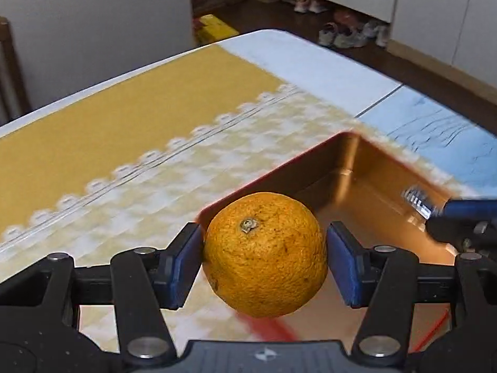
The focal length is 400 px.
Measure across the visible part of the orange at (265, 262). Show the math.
Actual span ≈ 4.9 cm
Opposite edges: (265, 192), (265, 317)
Span in the image = 317 - 192 = 125 px
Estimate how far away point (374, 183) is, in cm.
38.1
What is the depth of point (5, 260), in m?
0.309
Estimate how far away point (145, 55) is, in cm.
136.1
